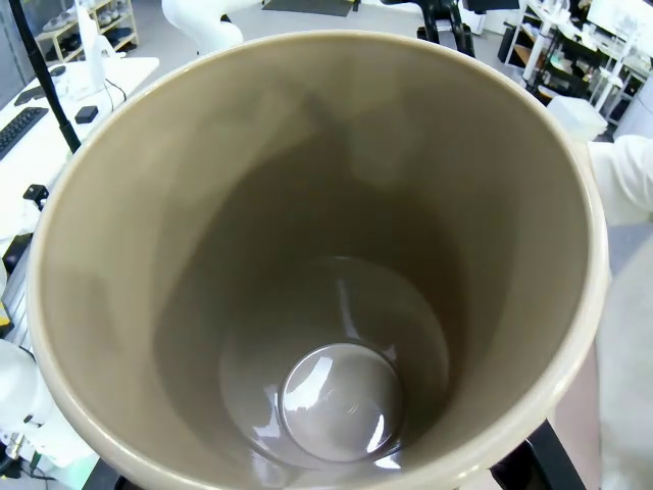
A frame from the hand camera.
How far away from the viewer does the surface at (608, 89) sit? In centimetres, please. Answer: Maybe 213.9 cm.
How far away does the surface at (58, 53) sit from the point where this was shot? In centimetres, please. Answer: Depth: 184.7 cm.
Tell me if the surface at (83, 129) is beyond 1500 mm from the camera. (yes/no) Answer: no
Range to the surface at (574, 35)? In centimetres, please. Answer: That's 199.3 cm.
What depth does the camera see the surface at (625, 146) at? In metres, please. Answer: Estimated at 0.330 m.
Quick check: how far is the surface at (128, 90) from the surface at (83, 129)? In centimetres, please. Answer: Roughly 20.2 cm.
